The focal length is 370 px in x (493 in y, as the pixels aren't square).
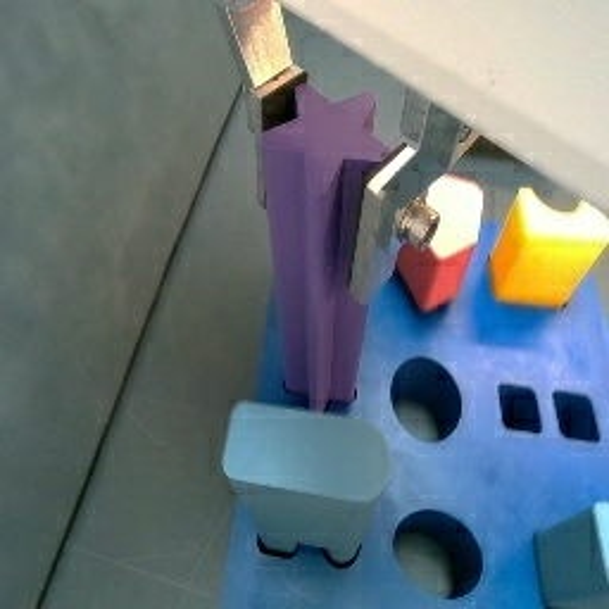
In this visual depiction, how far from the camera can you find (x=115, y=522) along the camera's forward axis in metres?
0.257

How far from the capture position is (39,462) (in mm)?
247

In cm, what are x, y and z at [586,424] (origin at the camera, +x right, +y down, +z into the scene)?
(18.0, 5.5, 23.0)

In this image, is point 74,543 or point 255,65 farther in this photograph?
point 74,543

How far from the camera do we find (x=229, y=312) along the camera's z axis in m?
0.327

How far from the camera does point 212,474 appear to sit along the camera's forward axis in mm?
268

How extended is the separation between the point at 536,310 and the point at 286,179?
0.215 metres

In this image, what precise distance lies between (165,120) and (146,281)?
0.433 ft

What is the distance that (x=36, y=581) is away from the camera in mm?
235

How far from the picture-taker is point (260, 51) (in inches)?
4.91

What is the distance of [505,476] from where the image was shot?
0.690 ft

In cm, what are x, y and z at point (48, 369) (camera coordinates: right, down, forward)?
(-17.5, 3.3, 26.1)

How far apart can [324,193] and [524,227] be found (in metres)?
0.169

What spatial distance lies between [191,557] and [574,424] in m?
0.258

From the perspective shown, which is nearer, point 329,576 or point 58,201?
point 329,576

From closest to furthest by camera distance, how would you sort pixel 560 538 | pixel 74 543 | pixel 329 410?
pixel 560 538 → pixel 329 410 → pixel 74 543

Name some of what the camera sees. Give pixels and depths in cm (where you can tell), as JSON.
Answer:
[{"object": "pale teal block", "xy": [305, 474], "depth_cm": 11.7}, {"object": "star", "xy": [315, 265]}]

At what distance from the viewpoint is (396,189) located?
104 millimetres
